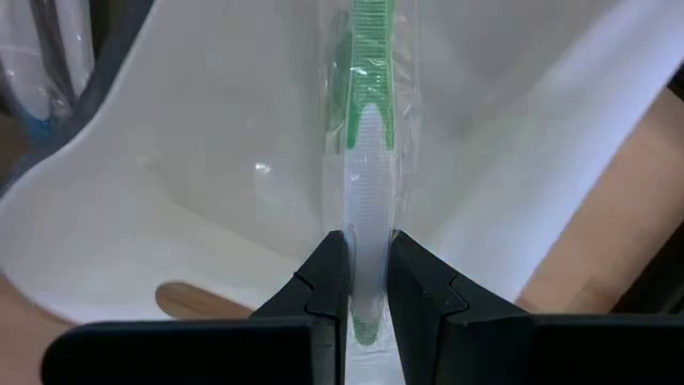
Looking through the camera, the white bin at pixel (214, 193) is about 16.4 centimetres away.
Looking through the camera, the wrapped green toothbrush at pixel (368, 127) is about 10.0 centimetres away.
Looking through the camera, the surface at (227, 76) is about 15.2 centimetres away.
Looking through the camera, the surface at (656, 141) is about 19.6 centimetres away.
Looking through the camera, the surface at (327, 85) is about 15.7 centimetres away.
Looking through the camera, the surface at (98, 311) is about 15.9 centimetres away.
